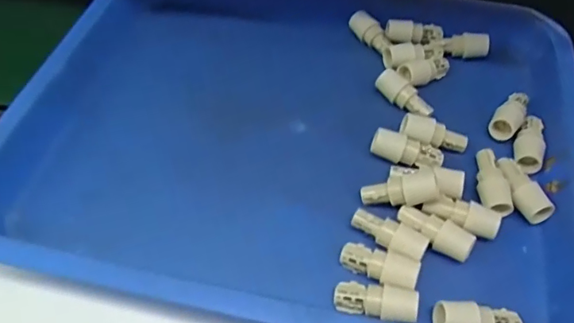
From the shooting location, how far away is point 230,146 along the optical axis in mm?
407

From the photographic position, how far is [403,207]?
35.2cm

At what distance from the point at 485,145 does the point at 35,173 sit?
350 millimetres

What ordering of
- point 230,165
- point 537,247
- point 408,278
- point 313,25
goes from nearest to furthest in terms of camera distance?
point 408,278 < point 537,247 < point 230,165 < point 313,25

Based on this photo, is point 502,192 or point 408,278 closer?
point 408,278

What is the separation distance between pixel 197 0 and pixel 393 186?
0.903ft

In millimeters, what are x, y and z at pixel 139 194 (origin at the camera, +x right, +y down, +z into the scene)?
(-112, 25, 380)

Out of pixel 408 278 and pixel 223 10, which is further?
pixel 223 10

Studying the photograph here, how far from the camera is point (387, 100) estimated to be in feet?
1.392

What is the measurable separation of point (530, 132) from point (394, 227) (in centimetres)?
15.2

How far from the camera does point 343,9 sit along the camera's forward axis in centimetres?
48.3

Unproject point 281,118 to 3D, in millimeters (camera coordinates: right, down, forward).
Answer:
(-5, -36, 414)

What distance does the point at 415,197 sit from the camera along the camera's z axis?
0.342m

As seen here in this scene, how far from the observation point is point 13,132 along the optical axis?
37.1 cm

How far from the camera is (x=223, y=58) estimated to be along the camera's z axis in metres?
0.447

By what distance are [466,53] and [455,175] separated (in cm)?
15.4

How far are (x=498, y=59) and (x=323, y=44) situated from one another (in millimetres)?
164

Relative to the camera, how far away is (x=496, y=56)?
1.491 feet

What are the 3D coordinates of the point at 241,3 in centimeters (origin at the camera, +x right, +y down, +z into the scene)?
(-4.4, -15.4, 48.5)

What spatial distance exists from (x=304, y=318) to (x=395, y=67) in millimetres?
238

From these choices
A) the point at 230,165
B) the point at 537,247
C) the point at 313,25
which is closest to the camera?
the point at 537,247

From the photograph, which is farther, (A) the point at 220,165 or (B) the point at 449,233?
(A) the point at 220,165

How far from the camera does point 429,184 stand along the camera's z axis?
34.0 cm
